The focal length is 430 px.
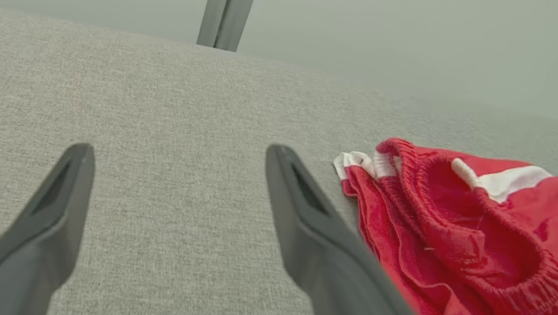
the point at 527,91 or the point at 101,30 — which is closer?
the point at 101,30

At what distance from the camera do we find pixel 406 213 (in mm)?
272

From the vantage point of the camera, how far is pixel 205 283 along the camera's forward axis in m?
0.21

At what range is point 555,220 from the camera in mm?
283

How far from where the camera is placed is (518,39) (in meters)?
0.92

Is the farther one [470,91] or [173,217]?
[470,91]

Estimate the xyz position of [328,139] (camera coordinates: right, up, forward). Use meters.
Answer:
(0.037, 0.015, 0.349)

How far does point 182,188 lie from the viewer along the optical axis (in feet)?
0.81

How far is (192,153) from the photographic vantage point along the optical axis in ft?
0.90

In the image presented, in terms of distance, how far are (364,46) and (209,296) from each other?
71.2 cm

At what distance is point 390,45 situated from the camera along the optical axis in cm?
84.7

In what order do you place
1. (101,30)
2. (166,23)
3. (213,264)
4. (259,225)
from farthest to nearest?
(166,23) > (101,30) > (259,225) > (213,264)

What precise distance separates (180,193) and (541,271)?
176 mm

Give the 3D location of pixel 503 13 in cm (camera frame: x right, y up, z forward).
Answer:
(40.1, 26.5, 87.3)

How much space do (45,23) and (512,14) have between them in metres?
0.83

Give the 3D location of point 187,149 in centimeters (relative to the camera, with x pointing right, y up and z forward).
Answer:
(-5.9, 0.6, 27.6)

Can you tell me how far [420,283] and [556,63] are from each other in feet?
3.00

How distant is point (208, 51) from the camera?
43.8 centimetres

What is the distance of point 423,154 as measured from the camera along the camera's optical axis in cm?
29.7

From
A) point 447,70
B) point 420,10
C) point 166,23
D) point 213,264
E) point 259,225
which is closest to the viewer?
point 213,264

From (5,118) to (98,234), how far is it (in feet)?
0.35

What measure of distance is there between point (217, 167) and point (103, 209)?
0.273 ft

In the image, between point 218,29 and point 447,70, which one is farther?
point 447,70
